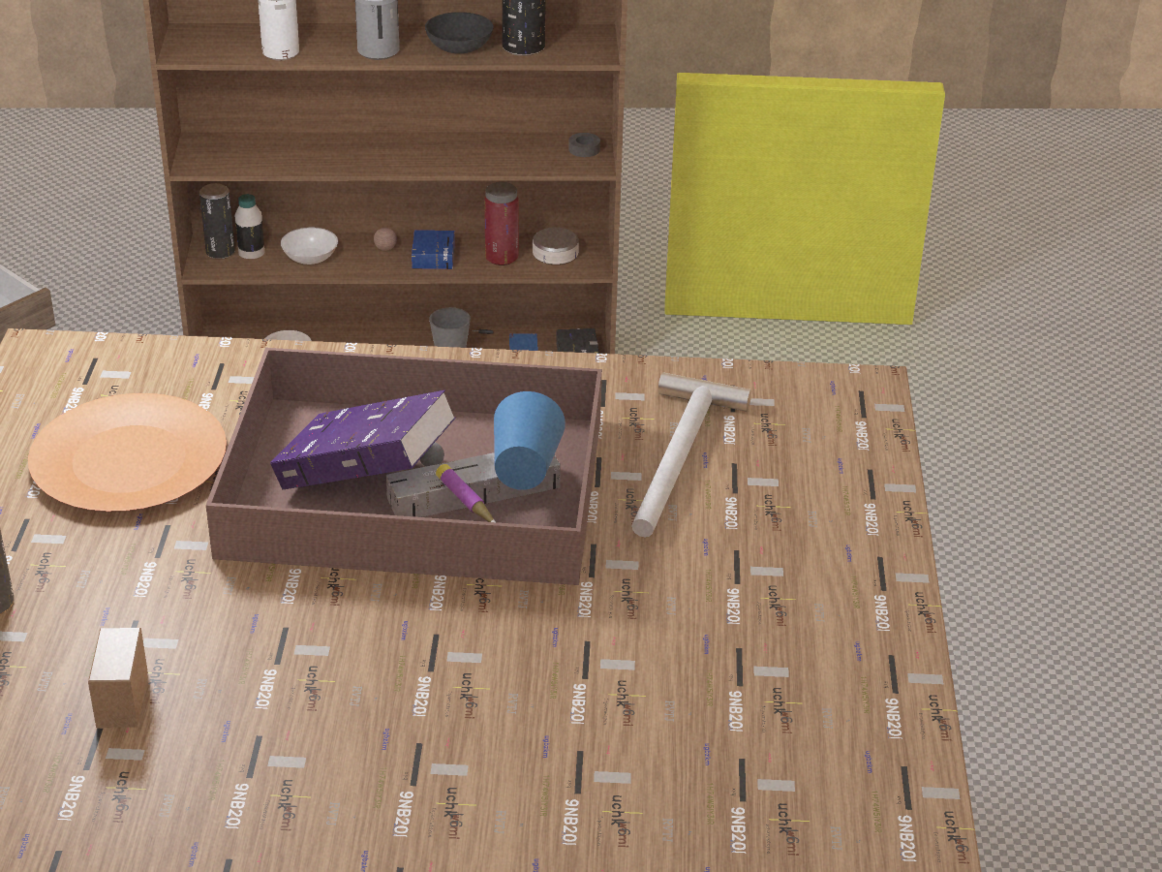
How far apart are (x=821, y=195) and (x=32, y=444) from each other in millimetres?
1892

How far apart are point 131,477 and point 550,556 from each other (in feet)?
1.671

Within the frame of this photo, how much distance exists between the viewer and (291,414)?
7.783 ft

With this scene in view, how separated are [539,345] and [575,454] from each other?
1.535 meters

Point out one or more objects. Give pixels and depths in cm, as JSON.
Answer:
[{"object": "block", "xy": [118, 677], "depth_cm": 192.1}, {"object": "ball", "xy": [433, 455], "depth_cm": 227.5}]

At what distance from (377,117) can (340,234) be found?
25.5 centimetres

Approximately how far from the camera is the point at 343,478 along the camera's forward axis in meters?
2.196

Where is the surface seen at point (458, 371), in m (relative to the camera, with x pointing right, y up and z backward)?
(-0.145, 0.076, -2.347)

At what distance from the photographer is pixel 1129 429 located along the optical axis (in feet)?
12.050

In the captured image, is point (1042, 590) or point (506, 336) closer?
point (1042, 590)

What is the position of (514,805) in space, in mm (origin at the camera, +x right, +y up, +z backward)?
(-63, -350, -1884)

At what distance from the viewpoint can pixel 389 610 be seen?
82.69 inches

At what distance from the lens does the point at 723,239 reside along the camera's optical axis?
12.591 ft

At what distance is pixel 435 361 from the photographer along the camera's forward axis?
2.342 m

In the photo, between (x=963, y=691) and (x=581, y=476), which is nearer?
(x=581, y=476)

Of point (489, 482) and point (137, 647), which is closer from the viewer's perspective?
point (137, 647)

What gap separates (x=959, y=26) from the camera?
455.8cm

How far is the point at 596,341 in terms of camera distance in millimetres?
3802
